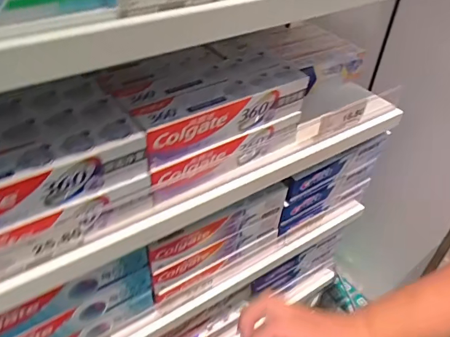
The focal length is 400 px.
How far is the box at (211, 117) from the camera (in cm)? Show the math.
Edges: (147, 141), (308, 77)
True size ≈ 20.6 cm
Size in the image = √((308 - 147)² + (141 - 77)²) = 173 px
Depth = focal length · true size / size in the image = 400 · 20.6 / 173 = 47.6 cm
